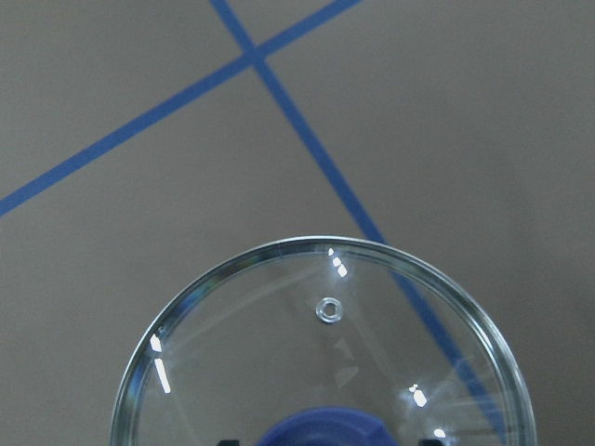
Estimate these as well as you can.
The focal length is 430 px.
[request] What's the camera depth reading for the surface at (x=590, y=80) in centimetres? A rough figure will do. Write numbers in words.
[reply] thirty centimetres
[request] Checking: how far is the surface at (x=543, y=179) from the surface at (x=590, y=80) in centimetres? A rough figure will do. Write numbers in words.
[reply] eight centimetres
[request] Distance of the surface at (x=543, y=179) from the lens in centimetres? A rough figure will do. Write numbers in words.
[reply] twenty-nine centimetres
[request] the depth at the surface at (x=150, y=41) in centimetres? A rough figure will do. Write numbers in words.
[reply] thirty centimetres
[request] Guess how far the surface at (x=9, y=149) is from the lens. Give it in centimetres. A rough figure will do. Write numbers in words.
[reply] thirty centimetres
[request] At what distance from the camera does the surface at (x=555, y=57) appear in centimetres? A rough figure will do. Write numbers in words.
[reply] thirty centimetres
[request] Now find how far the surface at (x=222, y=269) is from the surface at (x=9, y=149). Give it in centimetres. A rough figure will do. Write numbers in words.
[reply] twenty centimetres
